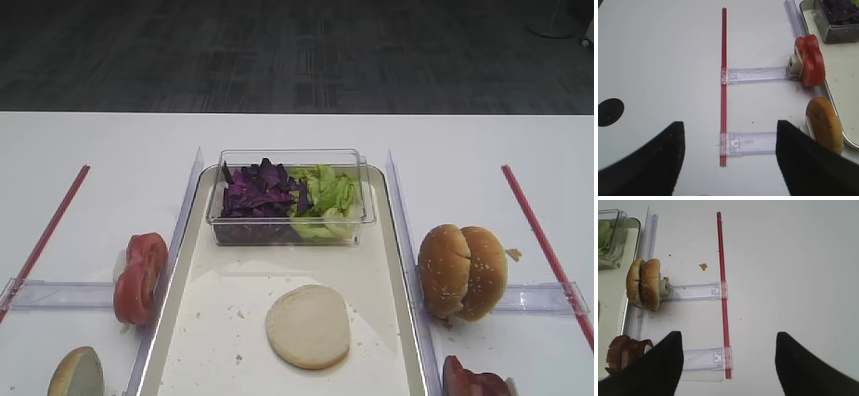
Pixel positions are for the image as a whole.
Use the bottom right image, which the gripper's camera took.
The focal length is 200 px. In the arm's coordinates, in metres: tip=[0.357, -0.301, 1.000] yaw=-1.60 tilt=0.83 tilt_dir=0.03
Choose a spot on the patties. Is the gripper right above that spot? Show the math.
Patties: at (623, 355)
Where the gripper would land: (736, 374)
Offset right in the image ~ -0.166 m
Offset up in the image ~ 0.022 m
Image right, in the arm's axes = (cos(yaw), sin(yaw)) = (cos(-1.60), sin(-1.60)) = (-0.029, -1.000)
Image up, in the arm's axes = (-sin(yaw), cos(yaw)) = (1.000, -0.029)
Move = offset right * image right + offset up * image up = -0.166 * (-0.029, -1.000) + 0.022 * (1.000, -0.029) = (0.027, 0.165) m
Goal = tip + move = (0.357, -0.301) + (0.027, 0.165) = (0.384, -0.136) m
Length of the move = sqrt(0.027**2 + 0.165**2) = 0.167 m
Lined up (within 0.02 m)? 0.167 >= 0.02, so no
